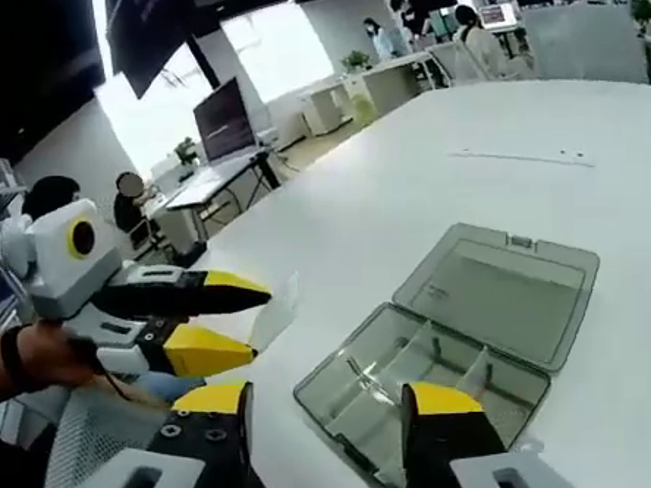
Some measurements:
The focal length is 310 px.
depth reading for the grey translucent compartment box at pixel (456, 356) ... 223 mm.
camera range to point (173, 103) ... 3764 mm.
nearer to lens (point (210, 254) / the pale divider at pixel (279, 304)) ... The pale divider at pixel (279, 304).
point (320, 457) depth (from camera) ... 214 mm.
